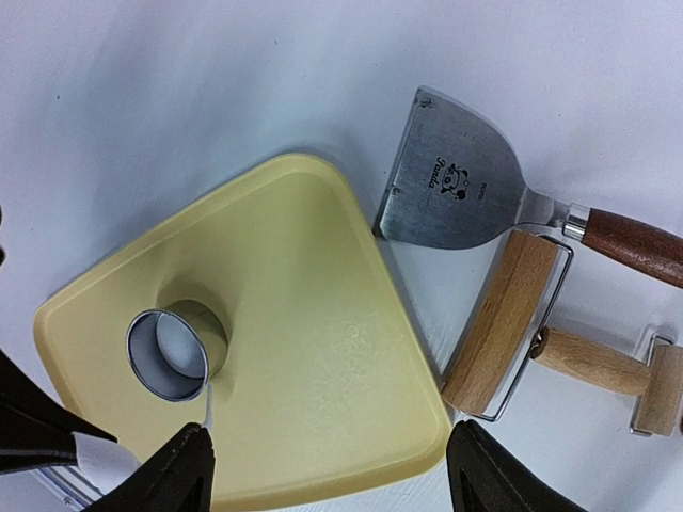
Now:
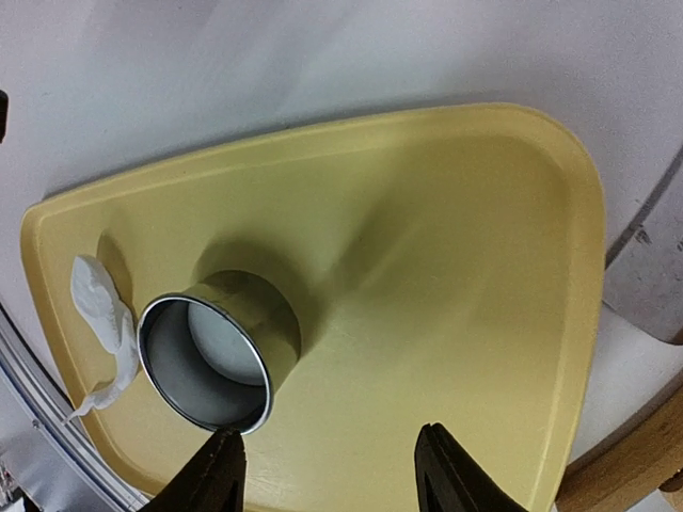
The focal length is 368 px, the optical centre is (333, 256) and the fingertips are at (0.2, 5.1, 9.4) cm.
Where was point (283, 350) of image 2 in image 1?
[214, 340]
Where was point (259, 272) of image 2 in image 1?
[191, 297]
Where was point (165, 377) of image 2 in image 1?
[144, 370]
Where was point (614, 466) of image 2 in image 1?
[465, 347]
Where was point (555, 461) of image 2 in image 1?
[417, 358]
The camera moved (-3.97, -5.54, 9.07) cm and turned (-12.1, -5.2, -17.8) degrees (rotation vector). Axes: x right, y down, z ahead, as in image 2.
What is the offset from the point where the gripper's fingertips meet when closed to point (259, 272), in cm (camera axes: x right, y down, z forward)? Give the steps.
Match in image 1: (191, 297)
Lens distortion: small
Without the rotation = (191, 297) rotated by (12.1, 5.2, 17.8) degrees = (233, 181)
Disparity in y = 181 − 272 = -91 px
Pixels from centre = 181 − 256 = -75 px
Depth = (focal length × move down − pixels from centre × move ahead) ÷ disparity = (368 × (-5.54) − (-75) × 9.07) ÷ (-91) = (-2038.72 − (-680.25)) ÷ (-91) = -1358.47 ÷ (-91) = 14.9 cm
Right of the camera = (x − centre x) × depth ÷ focal length = (259 − 333) × 14.9 ÷ 368 = -3.0 cm
Down from the camera = (y − centre y) × depth ÷ focal length = (272 − 256) × 14.9 ÷ 368 = 0.6 cm
Offset = (right, down, depth) − fingertips = (-3.0, 0.6, 14.9) − (0.2, 5.1, 9.4) = (-3.2, -4.5, 5.5) cm
Between the fingers? no
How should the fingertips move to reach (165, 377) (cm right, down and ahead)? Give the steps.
Match in image 1: (144, 370)
Lens distortion: large, but it has little effect on this depth
Without the rotation = (144, 370) rotated by (12.1, 5.2, 17.8) degrees = (176, 234)
Disparity in y = 234 − 377 = -143 px
Pixels from centre = 234 − 256 = -22 px
Depth = (focal length × move down − pixels from centre × move ahead) ÷ disparity = (368 × (-5.54) − (-22) × 9.07) ÷ (-143) = (-2038.72 − (-199.54)) ÷ (-143) = -1839.18 ÷ (-143) = 12.9 cm
Right of the camera ≈ -6.6 cm
Down from the camera ≈ 4.7 cm
Offset = (right, down, depth) − fingertips = (-6.6, 4.7, 12.9) − (0.2, 5.1, 9.4) = (-6.8, -0.4, 3.5) cm
Between the fingers? no
